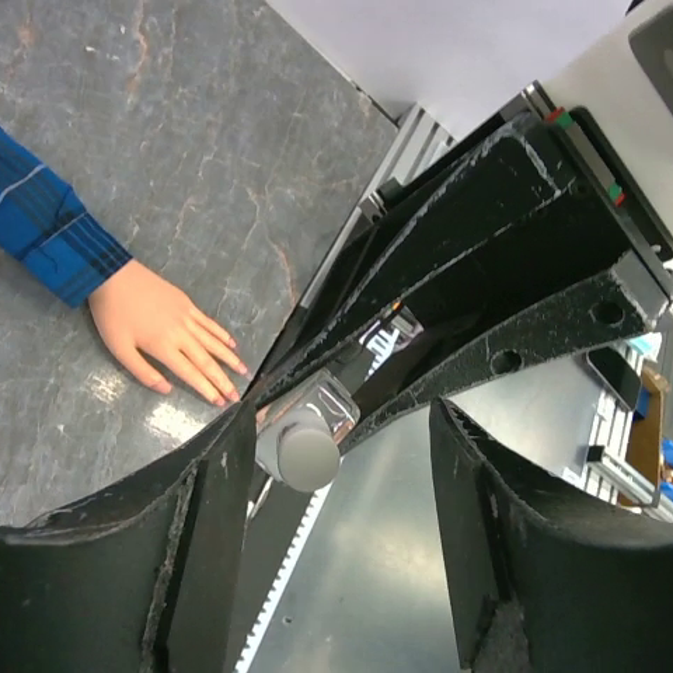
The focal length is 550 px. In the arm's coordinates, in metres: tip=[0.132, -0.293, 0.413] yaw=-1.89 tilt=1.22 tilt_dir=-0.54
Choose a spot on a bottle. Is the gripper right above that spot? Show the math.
Bottle: at (302, 428)
Going straight down, the gripper lands at: (315, 414)
Gap right in the image ≈ -0.014 m
Gap up in the image ≈ -0.008 m
Image right, in the arm's axes = (cos(yaw), sin(yaw)) = (cos(-1.89), sin(-1.89)) = (-0.314, -0.949)
Image up, in the arm's axes = (-sin(yaw), cos(yaw)) = (0.949, -0.314)
Move = gap right × image right + gap up × image up = -0.014 × (-0.314, -0.949) + (-0.008) × (0.949, -0.314) = (-0.003, 0.016) m
Target = tip + move = (0.132, -0.293) + (-0.003, 0.016) = (0.129, -0.277) m
Distance to move = √((-0.003)² + 0.016²) = 0.016 m
Lined up (within 0.02 m)? 0.016 < 0.02, so yes
